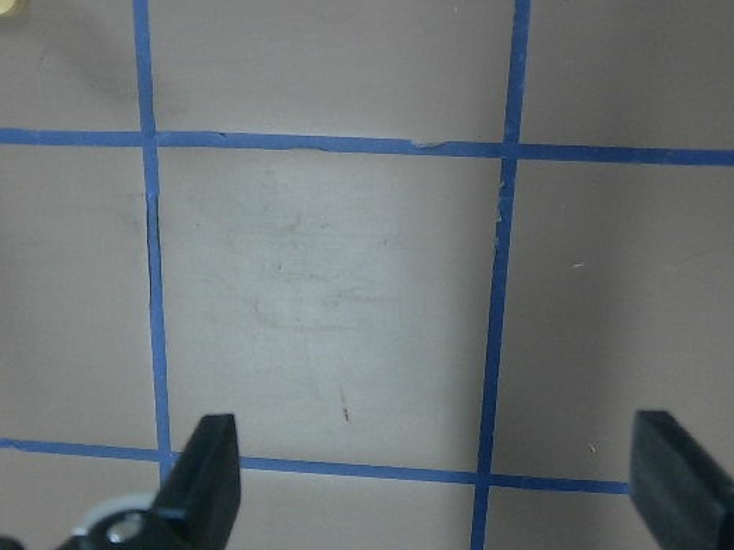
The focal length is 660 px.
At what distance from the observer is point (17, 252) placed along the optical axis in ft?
1.544

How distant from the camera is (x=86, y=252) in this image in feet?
1.527

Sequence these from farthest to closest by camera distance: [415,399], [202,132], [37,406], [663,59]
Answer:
[37,406], [415,399], [202,132], [663,59]

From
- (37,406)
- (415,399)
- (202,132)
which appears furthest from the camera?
(37,406)

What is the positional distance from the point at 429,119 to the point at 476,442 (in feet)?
0.757

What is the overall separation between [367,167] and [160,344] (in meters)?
0.198

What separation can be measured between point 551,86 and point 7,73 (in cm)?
35.5

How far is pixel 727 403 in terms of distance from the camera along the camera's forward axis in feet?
1.459

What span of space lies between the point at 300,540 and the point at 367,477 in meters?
0.077

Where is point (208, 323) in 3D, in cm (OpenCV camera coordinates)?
(-11.3, 3.5, 47.0)

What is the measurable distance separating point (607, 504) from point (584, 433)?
0.060m

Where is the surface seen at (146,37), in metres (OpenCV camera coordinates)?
(-0.142, -0.153, 0.424)

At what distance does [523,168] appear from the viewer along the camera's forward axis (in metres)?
0.420

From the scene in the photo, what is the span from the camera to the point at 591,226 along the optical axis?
0.424 m

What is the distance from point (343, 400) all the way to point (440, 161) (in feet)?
0.602

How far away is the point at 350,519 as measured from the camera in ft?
1.634

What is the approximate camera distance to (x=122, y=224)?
457 mm

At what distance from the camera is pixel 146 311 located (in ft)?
1.549

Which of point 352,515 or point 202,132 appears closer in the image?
point 202,132

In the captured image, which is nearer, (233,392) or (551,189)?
(551,189)

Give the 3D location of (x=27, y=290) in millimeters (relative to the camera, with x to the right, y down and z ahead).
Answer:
(-244, 11, 477)

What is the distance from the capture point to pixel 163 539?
9.9 centimetres

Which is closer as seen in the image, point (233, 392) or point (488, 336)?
point (488, 336)
